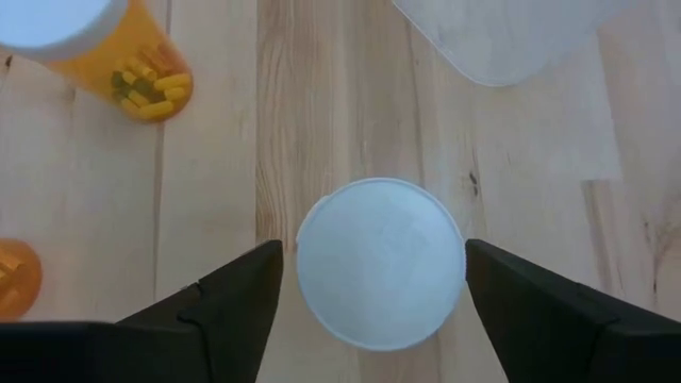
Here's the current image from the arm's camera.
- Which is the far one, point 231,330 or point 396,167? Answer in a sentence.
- Between point 396,167 and point 231,330, the one that lies farther from the camera is point 396,167.
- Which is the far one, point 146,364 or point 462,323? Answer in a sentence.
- Between point 462,323 and point 146,364, the one that lies farther from the camera is point 462,323.
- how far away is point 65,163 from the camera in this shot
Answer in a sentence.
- Relative to the camera, point 65,163 sits at a depth of 16.0 cm.
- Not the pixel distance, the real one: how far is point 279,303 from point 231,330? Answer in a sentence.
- The vector from point 279,303 to point 231,330 has a length of 8.5 cm.
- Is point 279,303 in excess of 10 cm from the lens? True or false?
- true
